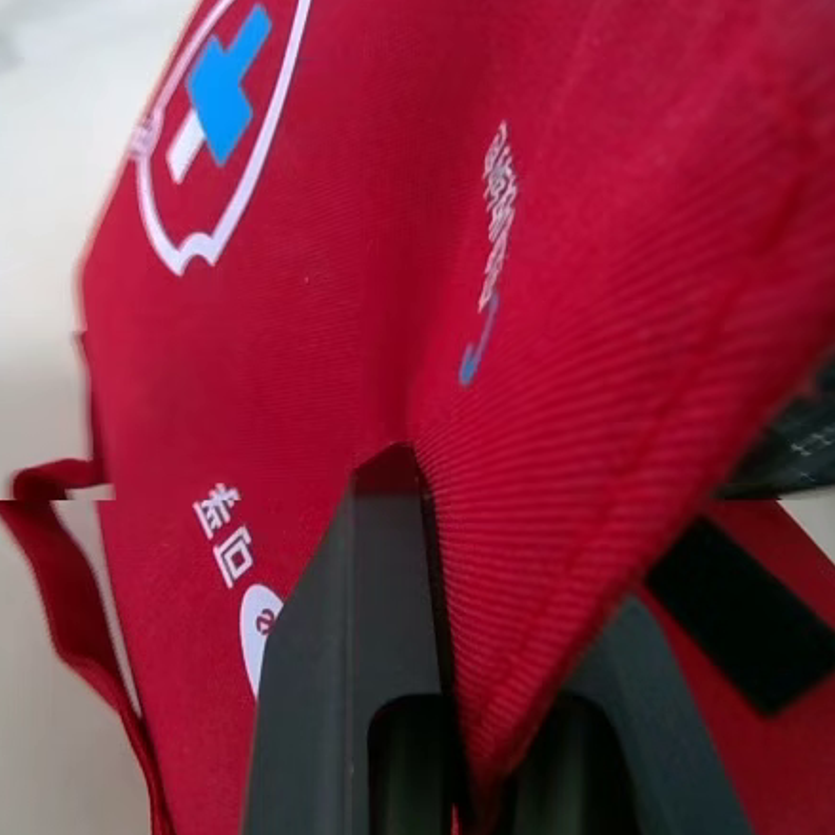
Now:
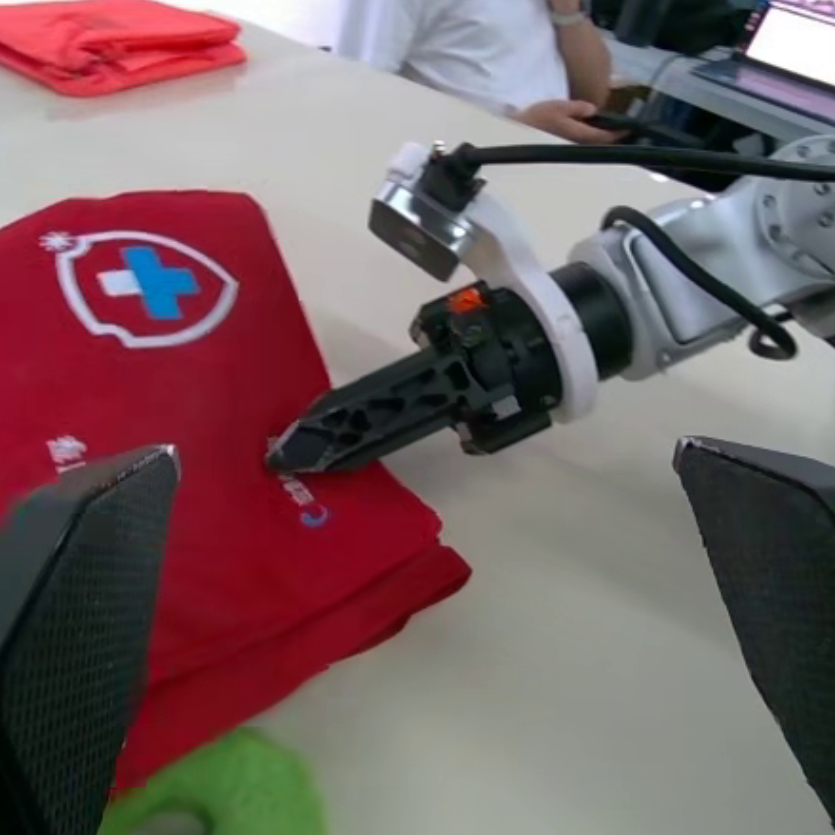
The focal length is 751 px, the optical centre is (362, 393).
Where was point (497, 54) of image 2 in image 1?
out of view
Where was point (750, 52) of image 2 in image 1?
out of view
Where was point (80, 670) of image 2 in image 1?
on the gripper
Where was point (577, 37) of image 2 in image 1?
out of view
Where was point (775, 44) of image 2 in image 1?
out of view
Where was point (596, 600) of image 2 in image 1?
out of view
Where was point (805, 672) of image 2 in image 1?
on the gripper
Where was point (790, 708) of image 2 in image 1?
on the gripper
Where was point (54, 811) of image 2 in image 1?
on the gripper
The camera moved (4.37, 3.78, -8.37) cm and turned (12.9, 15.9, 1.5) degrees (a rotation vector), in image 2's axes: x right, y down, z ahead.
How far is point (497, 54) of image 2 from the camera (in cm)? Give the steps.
Match in image 1: out of view, so can't triangulate
Depth by eye ≈ 112.8 cm
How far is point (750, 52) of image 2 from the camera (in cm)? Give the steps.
Match in image 1: out of view, so can't triangulate
Depth by eye ≈ 151.8 cm
